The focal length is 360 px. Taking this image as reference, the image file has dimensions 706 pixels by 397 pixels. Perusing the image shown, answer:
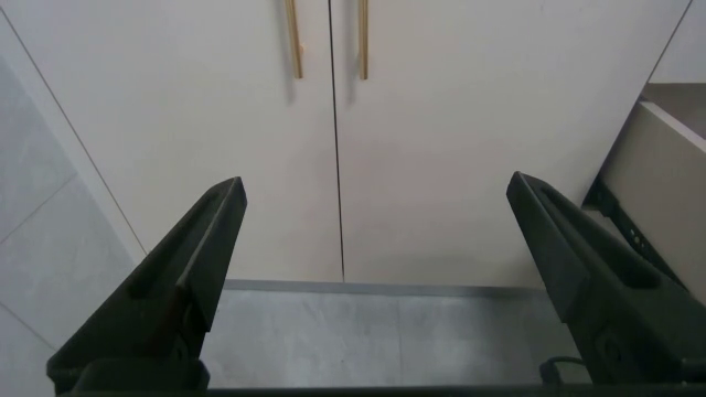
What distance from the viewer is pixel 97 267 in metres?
0.601

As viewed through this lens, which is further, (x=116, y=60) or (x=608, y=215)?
(x=608, y=215)

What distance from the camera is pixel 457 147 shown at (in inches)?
20.24

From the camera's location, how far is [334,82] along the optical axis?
45.2 cm

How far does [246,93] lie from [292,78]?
0.208 feet

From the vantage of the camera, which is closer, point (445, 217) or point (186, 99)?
point (186, 99)

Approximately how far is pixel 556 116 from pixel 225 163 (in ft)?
1.529

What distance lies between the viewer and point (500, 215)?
23.60 inches

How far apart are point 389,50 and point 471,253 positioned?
15.68 inches

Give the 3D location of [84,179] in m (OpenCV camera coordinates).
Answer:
(-0.407, -0.035, 0.550)

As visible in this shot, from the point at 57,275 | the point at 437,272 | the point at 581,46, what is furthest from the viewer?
the point at 437,272

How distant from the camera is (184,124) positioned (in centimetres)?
48.7

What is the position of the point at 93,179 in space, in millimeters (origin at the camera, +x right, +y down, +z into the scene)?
(-393, -35, 549)

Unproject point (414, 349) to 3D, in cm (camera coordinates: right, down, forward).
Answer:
(12.7, 29.3, 71.9)

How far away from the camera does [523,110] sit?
0.478 meters

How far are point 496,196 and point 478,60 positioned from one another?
0.228 metres

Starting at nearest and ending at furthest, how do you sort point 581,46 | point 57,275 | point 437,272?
point 581,46
point 57,275
point 437,272

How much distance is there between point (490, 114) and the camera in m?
0.480

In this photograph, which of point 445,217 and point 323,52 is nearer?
point 323,52

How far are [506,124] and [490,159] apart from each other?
0.191 ft

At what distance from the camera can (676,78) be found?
447 millimetres

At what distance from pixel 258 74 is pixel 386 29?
0.163m

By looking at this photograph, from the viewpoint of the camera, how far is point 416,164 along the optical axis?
53.4 centimetres
